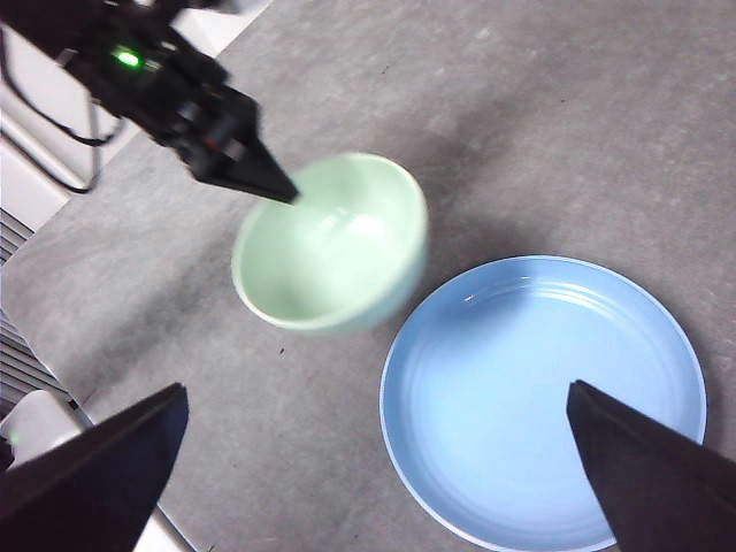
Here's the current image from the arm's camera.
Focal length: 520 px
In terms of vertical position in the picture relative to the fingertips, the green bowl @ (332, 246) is further up.
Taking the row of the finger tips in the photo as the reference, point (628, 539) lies below it.
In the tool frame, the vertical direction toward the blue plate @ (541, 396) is down.
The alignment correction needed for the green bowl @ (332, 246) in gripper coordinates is 0.036 m to the left and 0.057 m down.
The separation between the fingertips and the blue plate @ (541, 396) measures 0.256 m.
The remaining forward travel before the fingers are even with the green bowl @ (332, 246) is 0.289 m.
